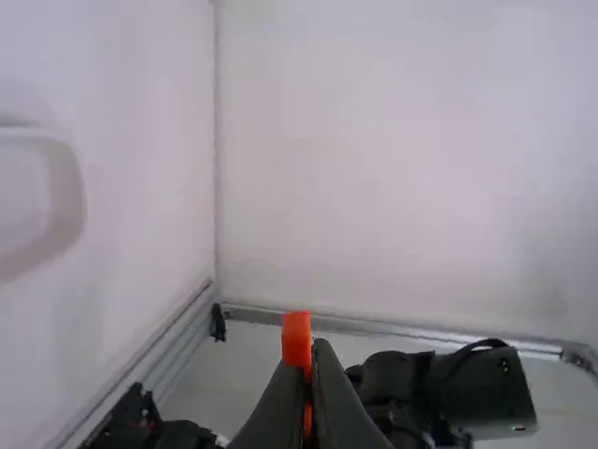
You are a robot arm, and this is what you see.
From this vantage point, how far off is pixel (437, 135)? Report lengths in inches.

Roughly 34.2 inches.

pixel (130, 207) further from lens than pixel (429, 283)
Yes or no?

No.

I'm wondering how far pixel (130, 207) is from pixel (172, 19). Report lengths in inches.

Roughly 14.4 inches.

